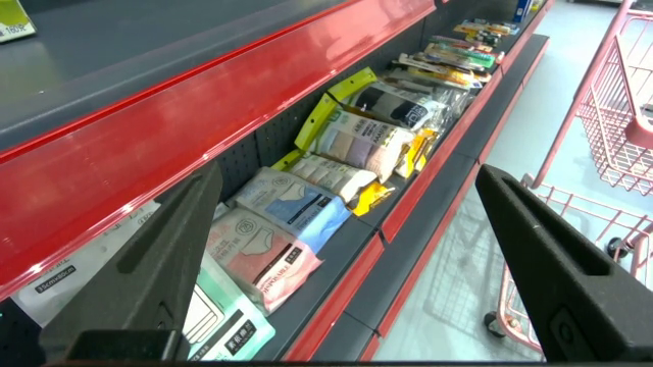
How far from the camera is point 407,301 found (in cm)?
109.5

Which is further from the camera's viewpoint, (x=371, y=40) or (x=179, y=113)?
(x=371, y=40)

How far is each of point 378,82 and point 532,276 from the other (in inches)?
31.57

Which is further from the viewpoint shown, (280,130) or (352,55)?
(280,130)

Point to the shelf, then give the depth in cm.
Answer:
[204,92], 16.8 cm

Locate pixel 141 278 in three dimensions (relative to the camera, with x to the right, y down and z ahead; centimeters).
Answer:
(-4.3, 2.1, 7.8)

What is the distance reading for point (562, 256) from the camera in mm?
87

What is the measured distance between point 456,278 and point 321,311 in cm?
77.8

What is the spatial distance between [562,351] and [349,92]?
2.597 ft

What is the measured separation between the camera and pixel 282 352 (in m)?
0.47

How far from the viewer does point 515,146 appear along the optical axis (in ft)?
5.66

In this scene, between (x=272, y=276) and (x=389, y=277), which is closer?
(x=272, y=276)

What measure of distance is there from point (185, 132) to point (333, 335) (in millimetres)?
840

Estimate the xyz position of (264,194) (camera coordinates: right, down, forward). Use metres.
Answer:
(-0.121, 0.011, 0.648)

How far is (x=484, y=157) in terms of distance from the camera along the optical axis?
1.49 m

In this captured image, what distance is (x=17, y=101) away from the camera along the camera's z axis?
12.7 centimetres

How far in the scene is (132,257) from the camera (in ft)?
0.28

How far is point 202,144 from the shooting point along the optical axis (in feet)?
0.56
